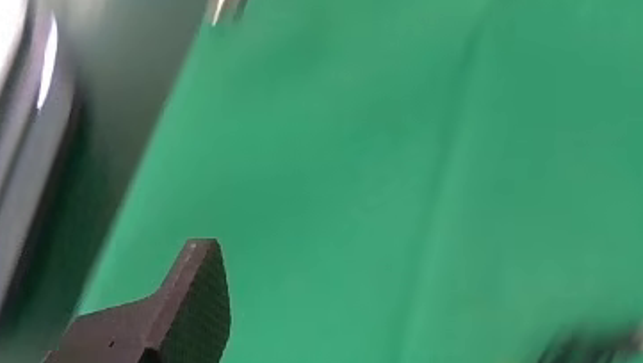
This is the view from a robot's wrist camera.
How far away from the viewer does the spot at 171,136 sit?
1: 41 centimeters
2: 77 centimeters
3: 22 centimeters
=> 1
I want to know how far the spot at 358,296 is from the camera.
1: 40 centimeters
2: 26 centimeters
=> 1
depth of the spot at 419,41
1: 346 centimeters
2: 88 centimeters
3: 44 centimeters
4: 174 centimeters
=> 3
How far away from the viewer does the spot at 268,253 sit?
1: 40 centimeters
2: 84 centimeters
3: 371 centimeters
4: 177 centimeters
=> 1
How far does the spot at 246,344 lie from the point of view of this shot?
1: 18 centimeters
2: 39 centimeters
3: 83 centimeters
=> 2
